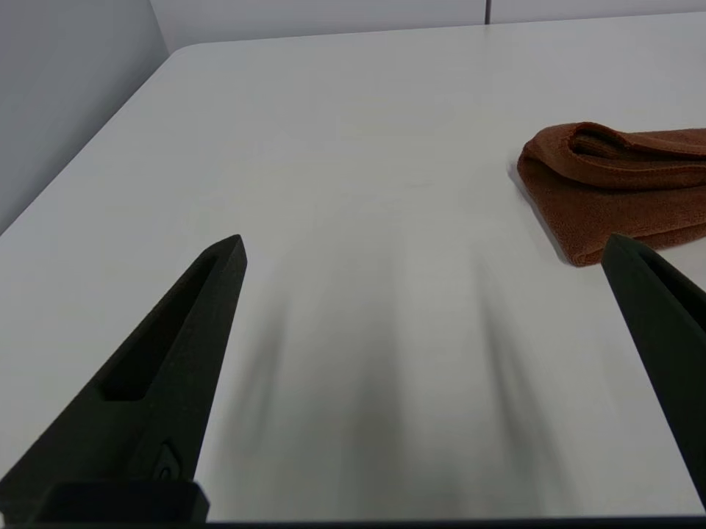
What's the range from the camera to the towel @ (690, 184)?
0.238 metres
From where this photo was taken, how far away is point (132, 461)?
0.067 metres
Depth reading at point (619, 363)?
0.194 metres
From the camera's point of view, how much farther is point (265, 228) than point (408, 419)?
0.109 metres
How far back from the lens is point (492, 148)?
0.341 metres
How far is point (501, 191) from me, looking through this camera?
0.300 metres
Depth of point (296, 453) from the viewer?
0.184 metres
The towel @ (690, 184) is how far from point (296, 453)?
0.239 metres
